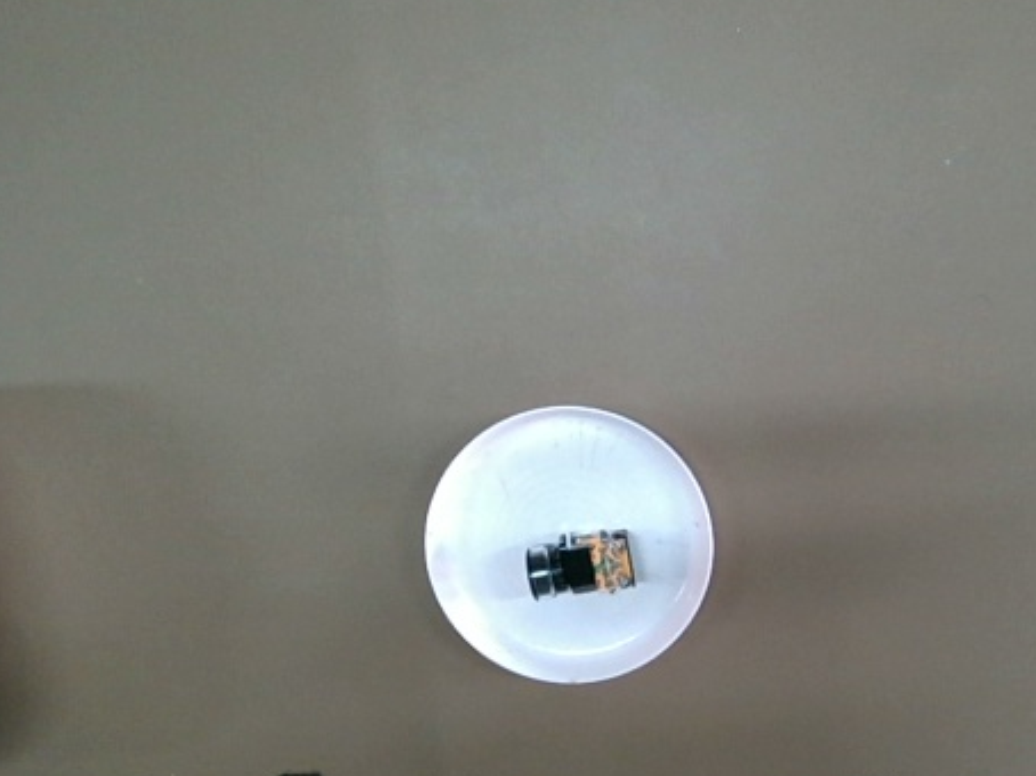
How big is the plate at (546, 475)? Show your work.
True size ≈ 18.6 cm
Edges: (425, 544), (713, 544)
Size in pixels = 713 − 425 = 288 px
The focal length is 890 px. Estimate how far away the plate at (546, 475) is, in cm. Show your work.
Distance from the camera = focal length × true size / size in pixels = 890 × 18.6 / 288 = 57.5 cm
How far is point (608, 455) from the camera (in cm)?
57.1
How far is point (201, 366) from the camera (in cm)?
55.9
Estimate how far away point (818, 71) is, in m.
0.529
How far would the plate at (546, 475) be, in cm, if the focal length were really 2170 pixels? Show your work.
Distance from the camera = focal length × true size / size in pixels = 2170 × 18.6 / 288 = 140.1 cm
